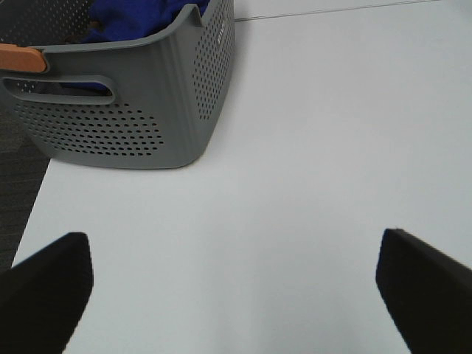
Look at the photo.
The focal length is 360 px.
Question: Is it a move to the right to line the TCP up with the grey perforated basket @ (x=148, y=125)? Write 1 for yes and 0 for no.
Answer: 0

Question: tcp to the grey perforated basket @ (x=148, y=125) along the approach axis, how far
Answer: Estimated 11.3 in.

